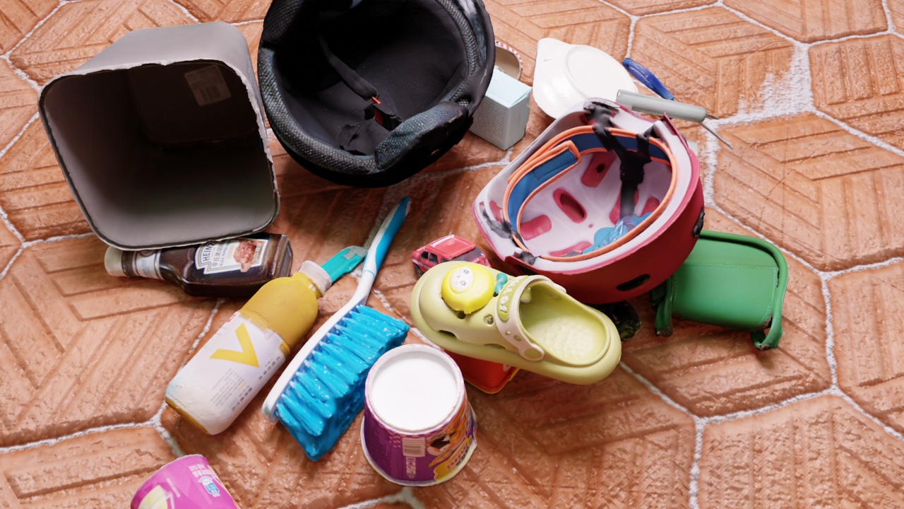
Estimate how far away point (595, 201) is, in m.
0.59
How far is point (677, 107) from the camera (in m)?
0.80
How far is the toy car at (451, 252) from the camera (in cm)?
68.2
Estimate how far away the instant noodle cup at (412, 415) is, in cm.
58.2
